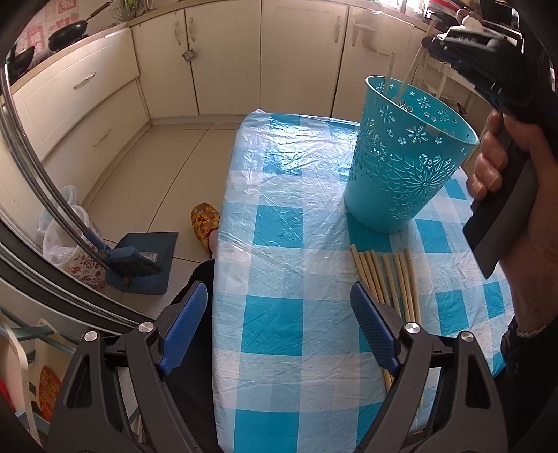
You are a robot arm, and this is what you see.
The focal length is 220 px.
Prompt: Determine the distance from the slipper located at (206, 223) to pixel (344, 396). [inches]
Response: 23.0 in or so.

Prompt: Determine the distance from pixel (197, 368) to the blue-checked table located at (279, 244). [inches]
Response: 6.4 in or so.

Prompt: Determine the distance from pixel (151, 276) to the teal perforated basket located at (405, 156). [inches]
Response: 27.5 in or so.

